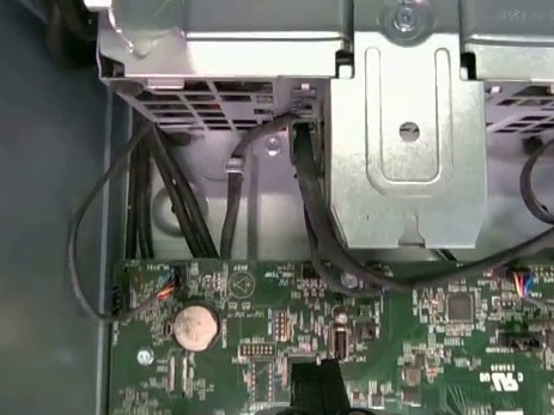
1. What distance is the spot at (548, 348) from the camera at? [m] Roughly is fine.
0.22 meters from the camera.
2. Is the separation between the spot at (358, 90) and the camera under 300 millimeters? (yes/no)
yes
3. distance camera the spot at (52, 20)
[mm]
Around 149 millimeters.
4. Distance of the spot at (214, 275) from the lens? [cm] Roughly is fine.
The spot at (214, 275) sits about 22 centimeters away.
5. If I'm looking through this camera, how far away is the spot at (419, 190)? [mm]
Somewhere near 143 millimeters.
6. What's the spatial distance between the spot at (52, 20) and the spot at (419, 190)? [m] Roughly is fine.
That's roughly 0.13 meters.
